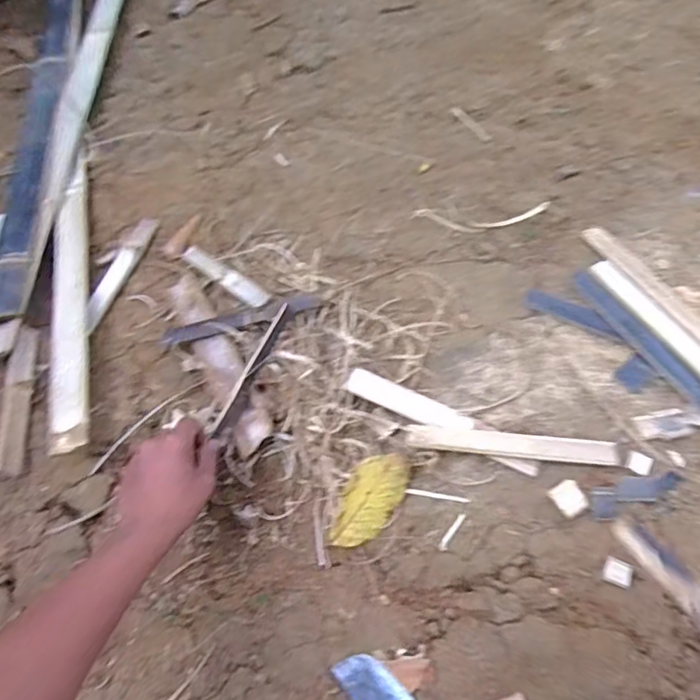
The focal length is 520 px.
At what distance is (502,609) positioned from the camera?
0.468 metres

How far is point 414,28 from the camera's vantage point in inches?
42.52

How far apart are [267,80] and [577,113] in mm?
568

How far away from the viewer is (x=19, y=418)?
633 mm

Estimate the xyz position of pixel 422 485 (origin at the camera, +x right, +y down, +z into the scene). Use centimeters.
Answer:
(7.5, 14.3, 53.7)

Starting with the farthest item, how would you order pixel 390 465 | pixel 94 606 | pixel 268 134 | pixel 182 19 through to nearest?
pixel 182 19
pixel 268 134
pixel 390 465
pixel 94 606

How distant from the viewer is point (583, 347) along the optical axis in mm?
606

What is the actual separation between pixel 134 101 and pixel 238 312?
604 millimetres

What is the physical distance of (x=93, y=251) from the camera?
77.5 centimetres

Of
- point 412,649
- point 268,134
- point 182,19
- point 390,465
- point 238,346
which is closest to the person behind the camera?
point 412,649

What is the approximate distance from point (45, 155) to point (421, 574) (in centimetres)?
87.4

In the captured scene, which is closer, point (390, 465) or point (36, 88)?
point (390, 465)

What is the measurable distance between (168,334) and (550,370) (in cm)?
48.3

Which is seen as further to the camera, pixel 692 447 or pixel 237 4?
pixel 237 4

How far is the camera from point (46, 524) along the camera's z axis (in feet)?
1.913

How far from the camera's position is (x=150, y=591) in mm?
528

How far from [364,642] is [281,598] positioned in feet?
0.302

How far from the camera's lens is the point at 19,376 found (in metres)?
0.662

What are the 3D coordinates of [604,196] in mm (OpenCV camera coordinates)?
(355, -214, 734)

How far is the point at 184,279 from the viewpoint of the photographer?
2.417 ft

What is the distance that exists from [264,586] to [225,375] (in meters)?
0.248

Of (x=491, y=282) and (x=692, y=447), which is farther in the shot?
(x=491, y=282)

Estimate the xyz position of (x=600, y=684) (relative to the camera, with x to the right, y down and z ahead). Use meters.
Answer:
(0.214, 0.287, 0.434)
